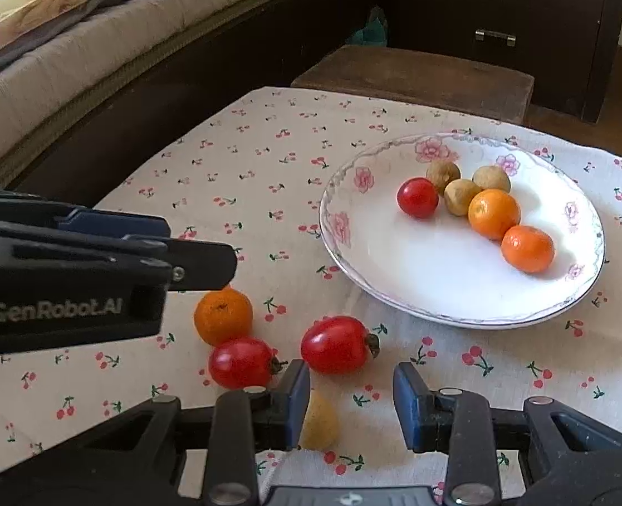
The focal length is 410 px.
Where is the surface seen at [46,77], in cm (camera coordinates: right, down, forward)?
(-24.6, -16.2, 30.1)

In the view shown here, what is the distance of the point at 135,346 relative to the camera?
244mm

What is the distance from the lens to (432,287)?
0.239 metres

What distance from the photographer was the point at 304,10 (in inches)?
24.42

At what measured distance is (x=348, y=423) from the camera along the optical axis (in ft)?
0.644

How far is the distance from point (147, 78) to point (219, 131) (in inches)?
4.22

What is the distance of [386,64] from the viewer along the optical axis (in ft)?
1.619

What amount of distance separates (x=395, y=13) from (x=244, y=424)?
99.6 cm

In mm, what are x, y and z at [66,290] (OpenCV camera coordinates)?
(-53, 7, 78)

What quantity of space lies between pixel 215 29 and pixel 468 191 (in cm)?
41.4

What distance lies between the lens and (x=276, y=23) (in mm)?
566

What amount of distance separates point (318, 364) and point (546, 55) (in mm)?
889

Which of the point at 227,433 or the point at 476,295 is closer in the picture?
the point at 227,433

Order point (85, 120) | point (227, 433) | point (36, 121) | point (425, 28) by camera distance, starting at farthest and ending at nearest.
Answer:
point (425, 28) → point (85, 120) → point (36, 121) → point (227, 433)

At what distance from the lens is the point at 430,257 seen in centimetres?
25.7

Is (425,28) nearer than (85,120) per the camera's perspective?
No

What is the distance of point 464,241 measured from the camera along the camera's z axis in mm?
262

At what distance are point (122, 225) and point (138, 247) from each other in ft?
0.192

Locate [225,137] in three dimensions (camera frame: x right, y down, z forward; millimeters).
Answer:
(-87, -117, 404)

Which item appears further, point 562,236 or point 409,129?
point 409,129

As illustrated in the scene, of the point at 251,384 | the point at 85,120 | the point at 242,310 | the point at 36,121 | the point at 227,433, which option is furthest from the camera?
the point at 85,120

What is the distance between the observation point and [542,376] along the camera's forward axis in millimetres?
193

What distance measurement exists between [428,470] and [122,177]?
39.5 centimetres
